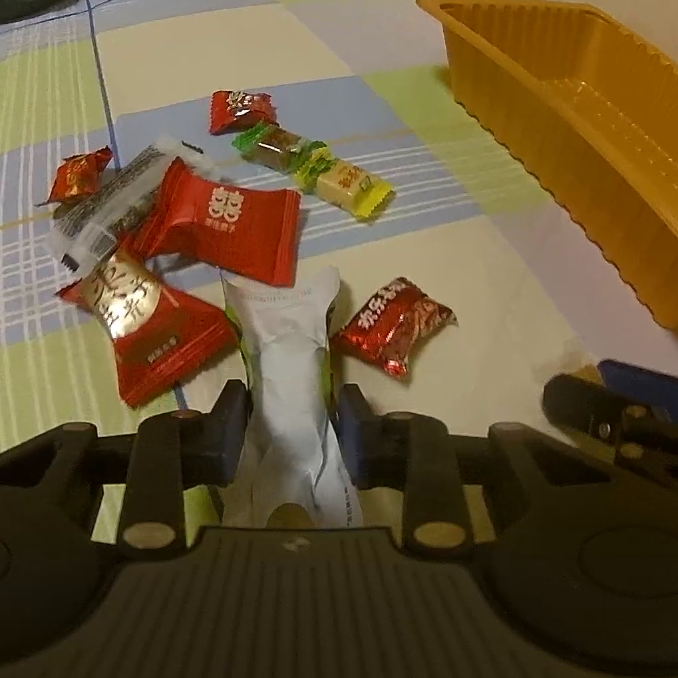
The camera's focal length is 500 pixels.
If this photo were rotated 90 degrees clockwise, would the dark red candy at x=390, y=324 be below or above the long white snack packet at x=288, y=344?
below
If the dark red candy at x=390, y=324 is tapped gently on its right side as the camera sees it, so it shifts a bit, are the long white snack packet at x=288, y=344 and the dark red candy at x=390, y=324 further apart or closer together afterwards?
closer together
